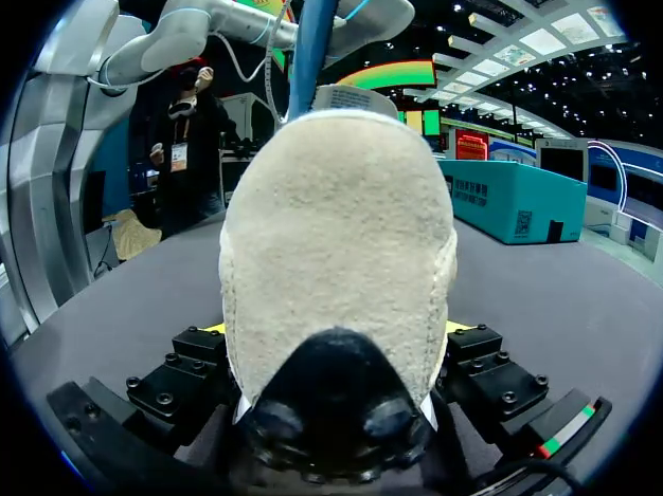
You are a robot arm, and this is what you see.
camera depth of point column 362, row 73 (cm): 604.6
more distant of point column 211, row 249 / point column 407, row 52: point column 407, row 52
point column 518, row 182 depth (from camera) (cm): 25.6
point column 529, row 242 distance from lens (cm): 29.1
distance camera to point column 275, row 208 (cm): 5.5
distance camera to point column 394, row 52 (cm): 502.0
